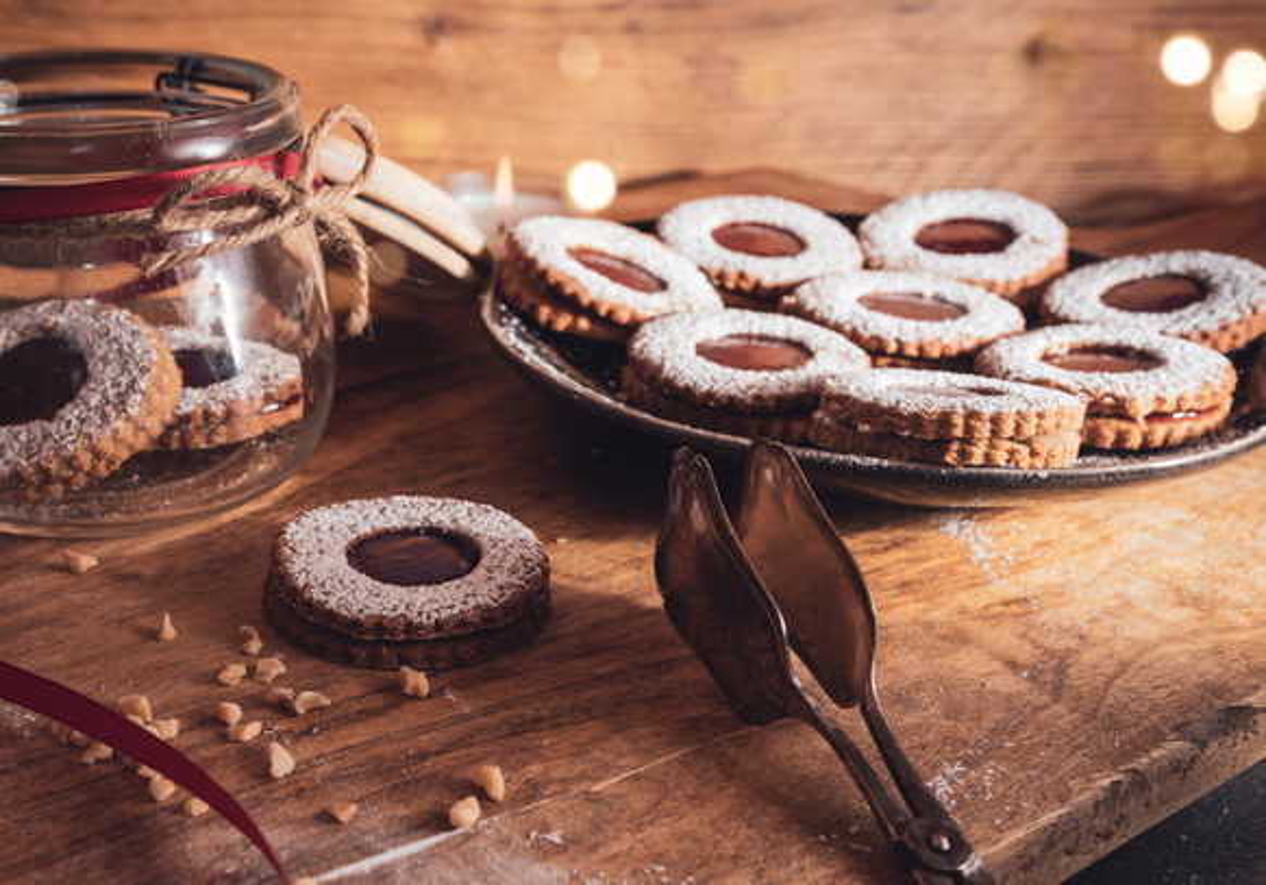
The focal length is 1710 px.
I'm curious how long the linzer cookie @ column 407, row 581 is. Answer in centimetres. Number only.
5.5

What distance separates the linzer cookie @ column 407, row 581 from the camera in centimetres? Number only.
33.8

